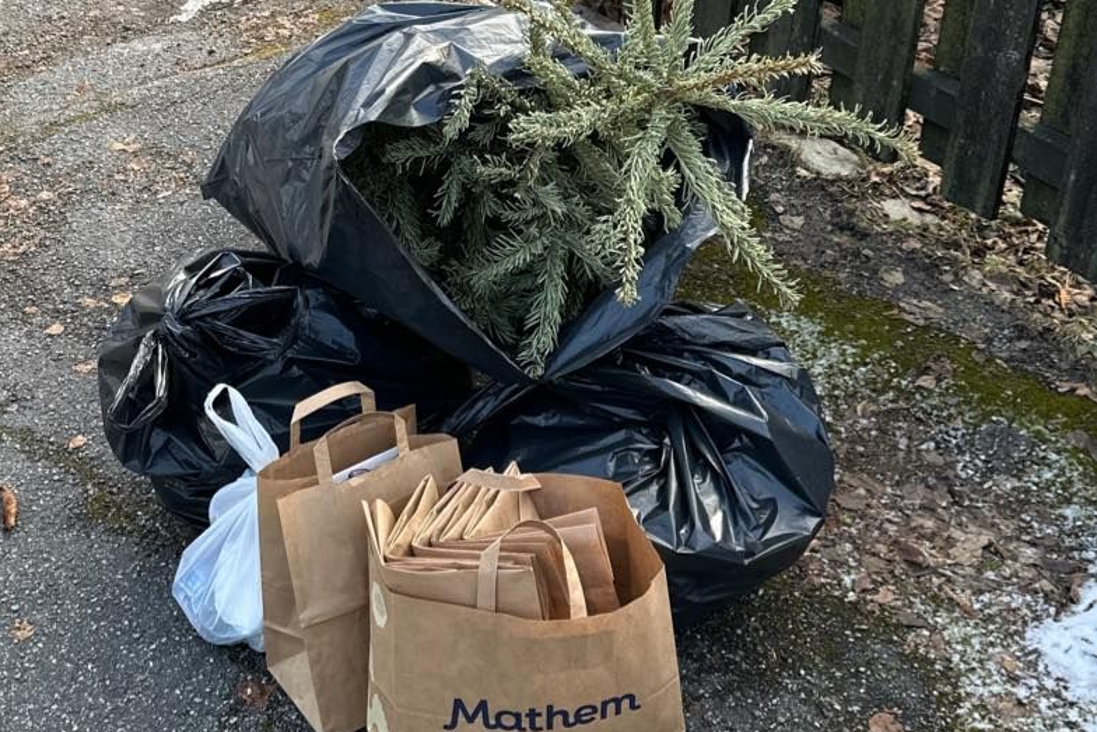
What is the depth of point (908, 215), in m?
3.889
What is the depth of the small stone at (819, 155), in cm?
415.2
